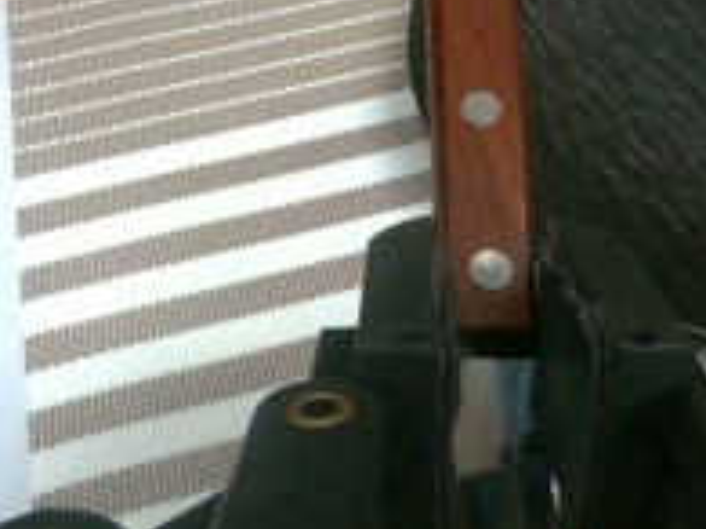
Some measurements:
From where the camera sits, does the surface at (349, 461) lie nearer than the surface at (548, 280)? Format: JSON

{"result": true}

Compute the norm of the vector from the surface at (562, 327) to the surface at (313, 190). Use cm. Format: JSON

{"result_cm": 16.5}

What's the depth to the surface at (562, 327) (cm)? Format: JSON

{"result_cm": 8.1}

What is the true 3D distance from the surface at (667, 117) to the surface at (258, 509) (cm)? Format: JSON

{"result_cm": 21.1}

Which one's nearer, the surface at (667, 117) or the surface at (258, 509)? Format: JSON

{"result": "surface at (258, 509)"}

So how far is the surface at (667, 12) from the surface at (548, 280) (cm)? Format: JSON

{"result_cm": 20.6}

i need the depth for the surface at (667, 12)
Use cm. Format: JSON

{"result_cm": 25.4}

